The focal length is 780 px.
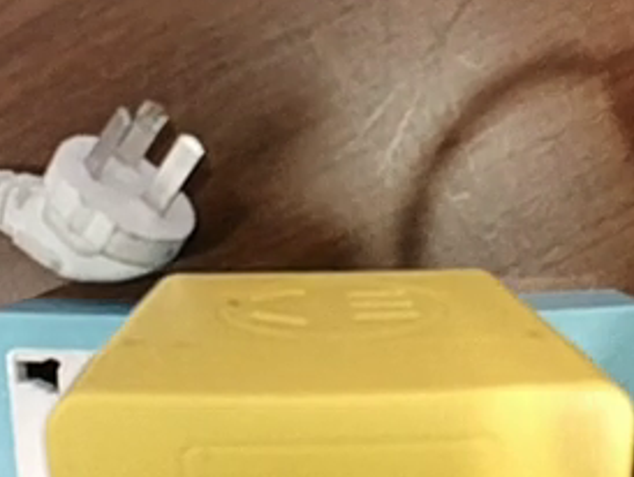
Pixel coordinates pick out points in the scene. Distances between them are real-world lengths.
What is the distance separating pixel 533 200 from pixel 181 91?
0.293 ft

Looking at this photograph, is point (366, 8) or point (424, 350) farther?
point (366, 8)

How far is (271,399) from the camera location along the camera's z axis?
0.07 meters

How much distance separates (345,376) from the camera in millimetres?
77

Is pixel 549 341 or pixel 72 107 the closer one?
pixel 549 341

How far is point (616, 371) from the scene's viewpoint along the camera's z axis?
0.15 meters

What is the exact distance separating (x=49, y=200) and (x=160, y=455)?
107 mm

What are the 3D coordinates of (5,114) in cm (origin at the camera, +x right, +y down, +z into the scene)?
(-8.1, -3.1, 19.0)

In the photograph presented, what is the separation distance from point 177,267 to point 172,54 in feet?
0.17

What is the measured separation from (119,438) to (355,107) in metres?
0.13

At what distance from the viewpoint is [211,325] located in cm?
9.6

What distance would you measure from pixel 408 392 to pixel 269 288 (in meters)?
0.05

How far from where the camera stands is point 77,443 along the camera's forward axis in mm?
71

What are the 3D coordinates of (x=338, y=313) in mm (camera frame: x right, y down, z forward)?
(3, 10, 101)

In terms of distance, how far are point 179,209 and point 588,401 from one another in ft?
0.40

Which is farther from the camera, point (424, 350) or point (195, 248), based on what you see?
point (195, 248)

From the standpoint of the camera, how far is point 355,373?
78mm

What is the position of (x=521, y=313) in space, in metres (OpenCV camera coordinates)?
(0.026, 0.010, 0.097)

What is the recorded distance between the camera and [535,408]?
0.07 meters

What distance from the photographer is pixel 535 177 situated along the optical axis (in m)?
0.18

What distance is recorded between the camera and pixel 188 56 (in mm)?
186
